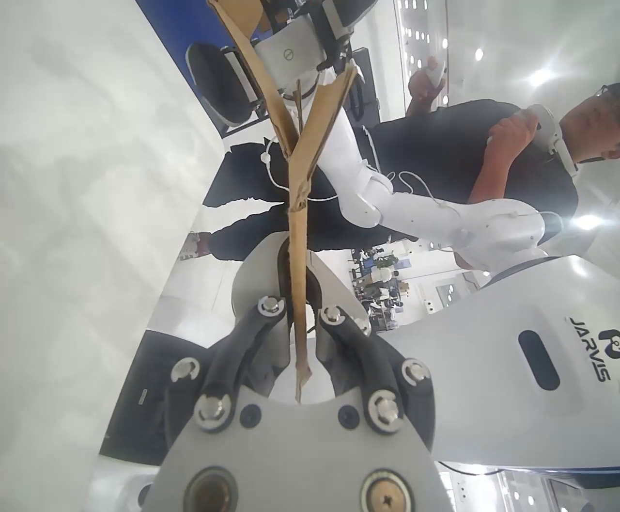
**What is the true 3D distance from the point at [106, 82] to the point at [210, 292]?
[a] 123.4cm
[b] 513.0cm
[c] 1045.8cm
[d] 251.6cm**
a

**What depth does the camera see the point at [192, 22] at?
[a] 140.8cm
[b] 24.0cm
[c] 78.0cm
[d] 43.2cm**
d

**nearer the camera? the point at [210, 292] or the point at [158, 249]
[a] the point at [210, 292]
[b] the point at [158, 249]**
b

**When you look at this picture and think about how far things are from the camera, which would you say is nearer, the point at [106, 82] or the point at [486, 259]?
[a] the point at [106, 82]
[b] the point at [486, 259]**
a

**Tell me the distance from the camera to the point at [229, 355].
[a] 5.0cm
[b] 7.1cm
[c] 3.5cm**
b

